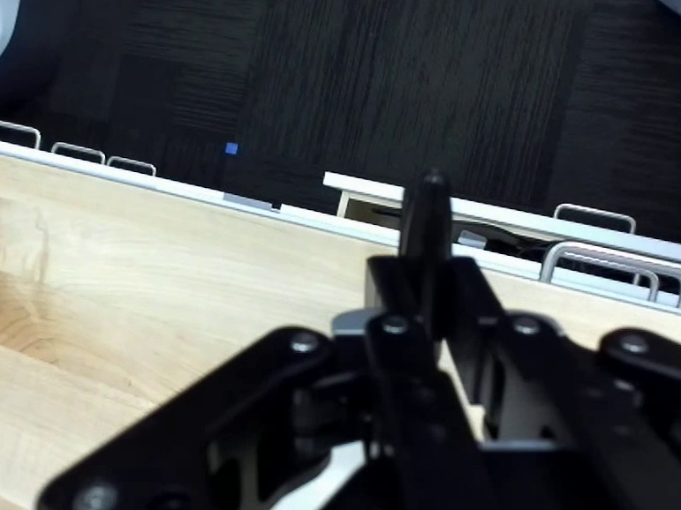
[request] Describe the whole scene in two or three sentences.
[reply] A black gripper reaches over a pale wood-grain surface, seen from above. Beyond the edge of the surface is a slightly open drawer with dark items inside, and several metal handles stick out along the edge. The floor behind is dark, with a small blue object lying on it.
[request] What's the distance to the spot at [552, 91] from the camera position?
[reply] 115 cm.
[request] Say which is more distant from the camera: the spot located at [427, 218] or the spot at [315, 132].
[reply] The spot at [315, 132].
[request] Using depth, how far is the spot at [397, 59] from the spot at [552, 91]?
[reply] 29 cm.
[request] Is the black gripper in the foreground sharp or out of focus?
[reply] Blurry and out of focus
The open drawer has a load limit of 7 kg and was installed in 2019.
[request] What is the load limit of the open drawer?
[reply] 7 kg
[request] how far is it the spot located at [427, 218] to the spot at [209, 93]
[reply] 125 cm.
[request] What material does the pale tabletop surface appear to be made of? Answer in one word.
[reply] Wood
